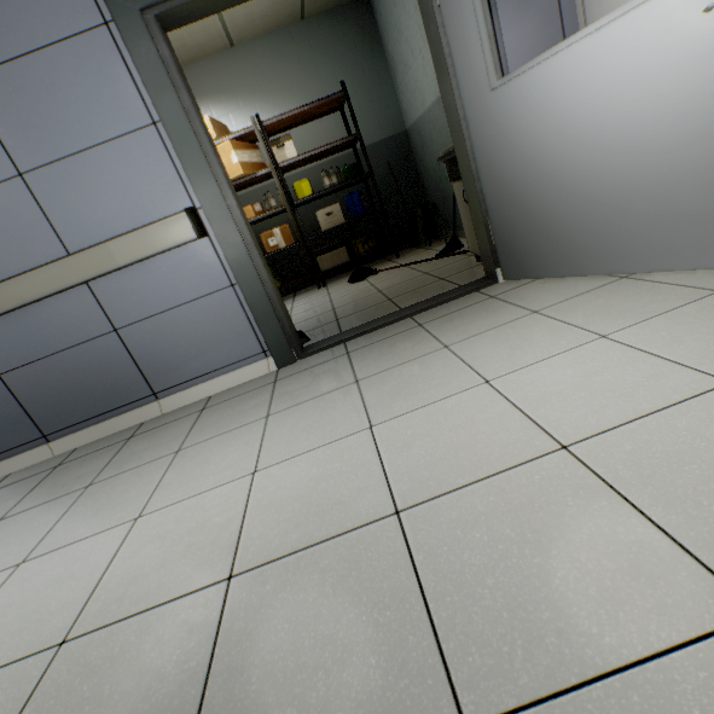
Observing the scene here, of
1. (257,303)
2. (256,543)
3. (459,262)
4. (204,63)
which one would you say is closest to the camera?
(256,543)

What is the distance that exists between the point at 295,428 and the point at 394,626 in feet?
3.53

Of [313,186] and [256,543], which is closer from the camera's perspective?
[256,543]

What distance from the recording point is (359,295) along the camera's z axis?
4099 mm

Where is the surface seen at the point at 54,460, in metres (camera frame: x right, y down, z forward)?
(-2.04, 0.70, 2.62)

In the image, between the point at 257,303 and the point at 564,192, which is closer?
the point at 564,192

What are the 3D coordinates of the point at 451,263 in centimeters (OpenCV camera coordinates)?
(95, -94, 390)

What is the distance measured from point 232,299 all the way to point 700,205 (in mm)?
2458

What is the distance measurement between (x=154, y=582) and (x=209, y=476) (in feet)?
1.68

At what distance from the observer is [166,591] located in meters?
1.12

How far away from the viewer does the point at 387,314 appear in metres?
2.90

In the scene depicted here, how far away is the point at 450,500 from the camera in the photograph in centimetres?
105

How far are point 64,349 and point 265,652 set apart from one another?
2496mm

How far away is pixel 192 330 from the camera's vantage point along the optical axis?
2589 mm

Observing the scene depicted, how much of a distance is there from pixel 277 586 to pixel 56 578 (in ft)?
3.16

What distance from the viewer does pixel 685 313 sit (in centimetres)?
149

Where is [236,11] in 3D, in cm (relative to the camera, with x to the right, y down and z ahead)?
(-139, -397, 446)

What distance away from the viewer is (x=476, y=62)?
2086mm

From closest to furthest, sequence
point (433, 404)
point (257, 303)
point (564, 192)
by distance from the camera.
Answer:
point (433, 404) < point (564, 192) < point (257, 303)

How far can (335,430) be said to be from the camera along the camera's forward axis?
64.1 inches

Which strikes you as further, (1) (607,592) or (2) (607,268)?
(2) (607,268)

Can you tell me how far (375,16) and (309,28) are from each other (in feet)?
2.97

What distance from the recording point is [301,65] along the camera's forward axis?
17.6 feet
